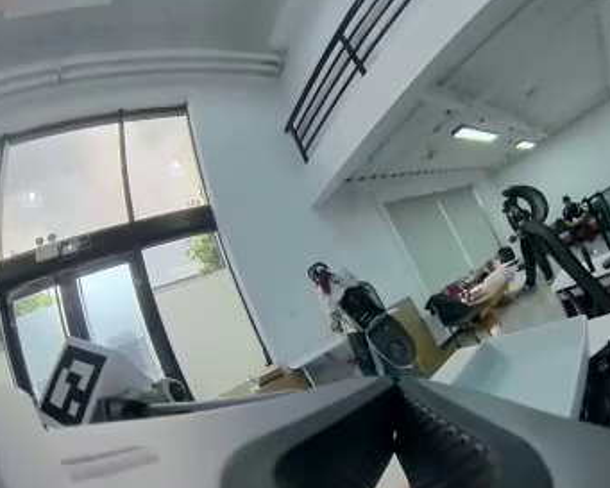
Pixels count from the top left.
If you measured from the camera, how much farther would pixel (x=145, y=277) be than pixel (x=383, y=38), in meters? 0.75 metres
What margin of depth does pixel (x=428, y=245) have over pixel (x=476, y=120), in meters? 1.06 metres
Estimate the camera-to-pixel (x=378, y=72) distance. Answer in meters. 2.04 metres
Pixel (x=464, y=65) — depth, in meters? 1.97 metres
